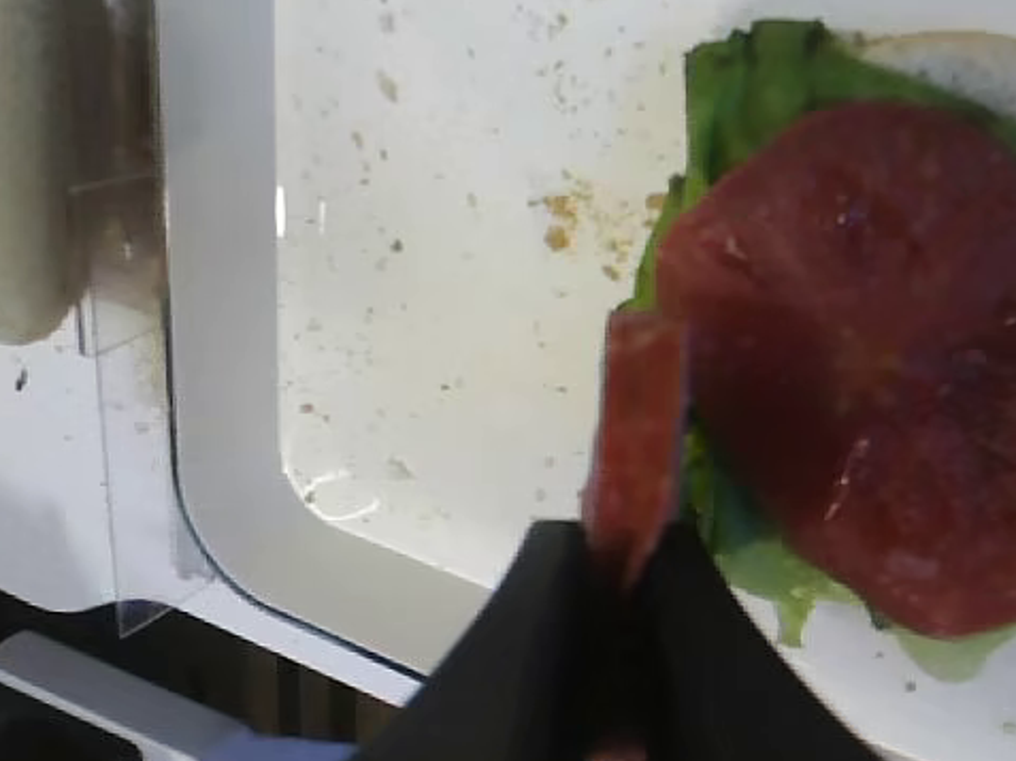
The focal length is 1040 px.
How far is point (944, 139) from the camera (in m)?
0.15
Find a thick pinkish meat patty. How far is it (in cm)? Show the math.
Location: (637, 425)
Opposite edges: (618, 580), (657, 314)
Size in the image = sqrt((657 - 618)^2 + (580 - 314)^2) = 269 px
Actual size: about 2.8 cm
Distance from the camera = focal length * actual size / size in the image = 1040 * 2.8 / 269 = 10.8 cm
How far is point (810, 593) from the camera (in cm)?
19.2
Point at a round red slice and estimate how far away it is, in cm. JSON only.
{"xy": [910, 361], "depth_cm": 15.6}
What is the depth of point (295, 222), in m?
0.24
